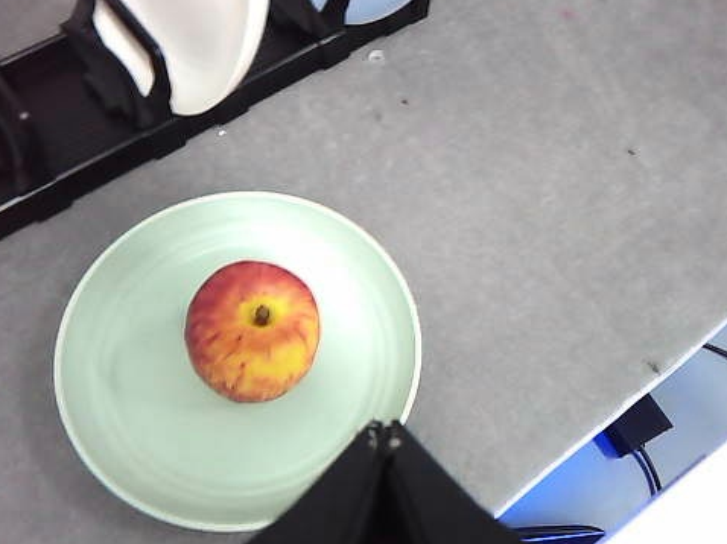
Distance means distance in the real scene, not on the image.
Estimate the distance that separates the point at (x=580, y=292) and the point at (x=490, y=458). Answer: My estimate is 12.6 centimetres.
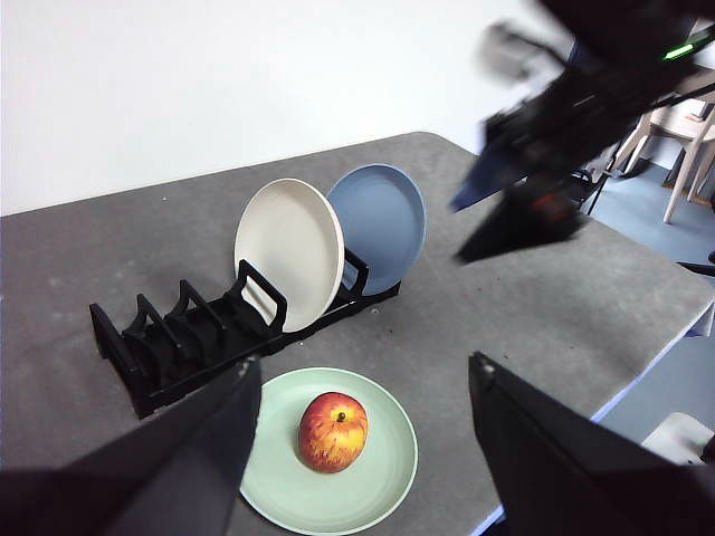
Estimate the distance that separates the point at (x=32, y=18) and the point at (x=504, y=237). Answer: My estimate is 71.6 centimetres.
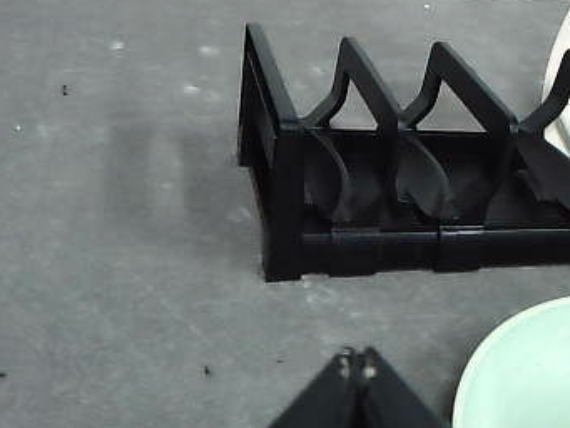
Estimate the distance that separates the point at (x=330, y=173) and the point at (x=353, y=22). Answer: My estimate is 31.6 centimetres.
